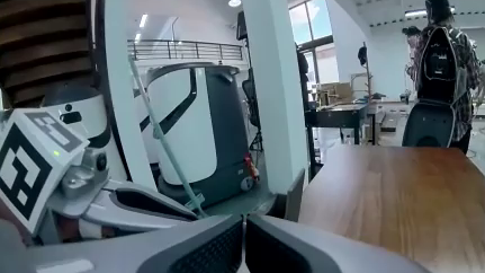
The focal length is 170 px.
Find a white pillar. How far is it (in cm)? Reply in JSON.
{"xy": [272, 60], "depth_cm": 97.9}
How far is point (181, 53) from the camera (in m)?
5.877
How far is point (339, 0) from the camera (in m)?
2.395
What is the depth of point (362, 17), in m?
3.294
